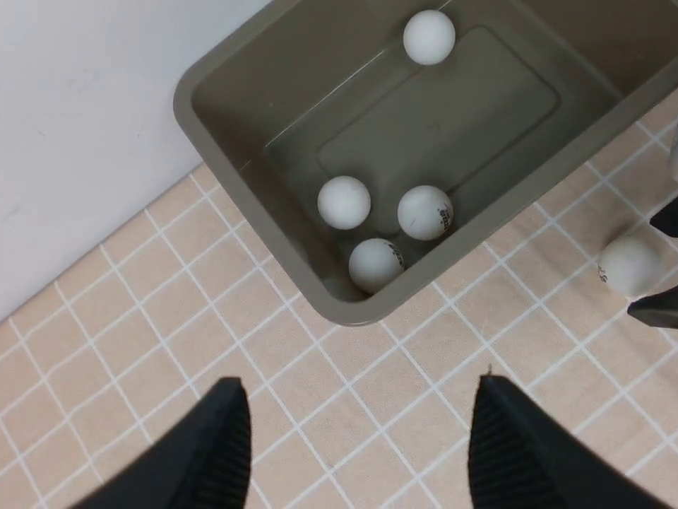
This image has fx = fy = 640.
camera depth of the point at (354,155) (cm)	50.9
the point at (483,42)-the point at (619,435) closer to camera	point at (619,435)
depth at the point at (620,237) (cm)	42.6
